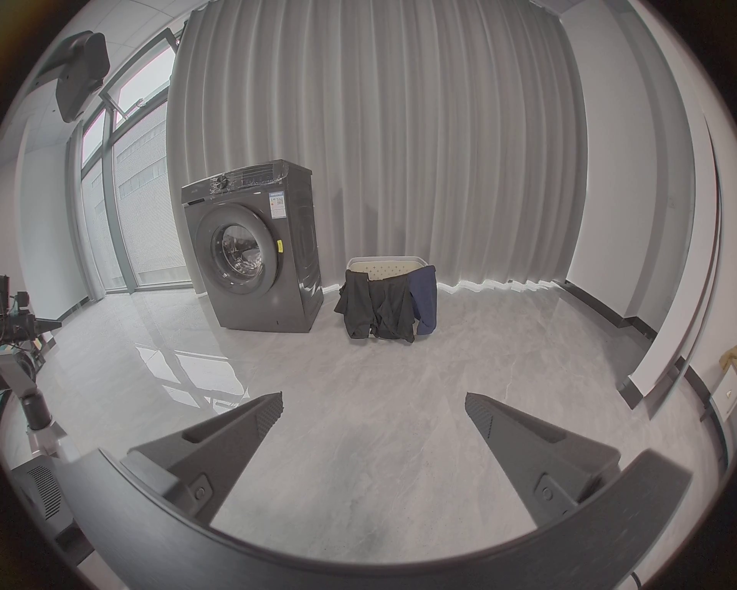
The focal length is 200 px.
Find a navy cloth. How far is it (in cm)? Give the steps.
Position in the image: (423, 285)
Opposite edges: (420, 268), (431, 332)
Size in pixels = sqrt((431 - 420)^2 + (332 - 268)^2) = 65 px
Actual size: about 28.8 cm
Distance from the camera = focal length * actual size / size in pixels = 200 * 28.8 / 65 = 88.6 cm
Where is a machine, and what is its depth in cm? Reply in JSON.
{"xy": [249, 218], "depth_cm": 75.3}
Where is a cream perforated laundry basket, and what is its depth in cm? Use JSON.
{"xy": [380, 267], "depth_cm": 106.9}
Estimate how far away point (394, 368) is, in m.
0.811
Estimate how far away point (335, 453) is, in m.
0.500
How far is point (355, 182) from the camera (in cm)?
120.5
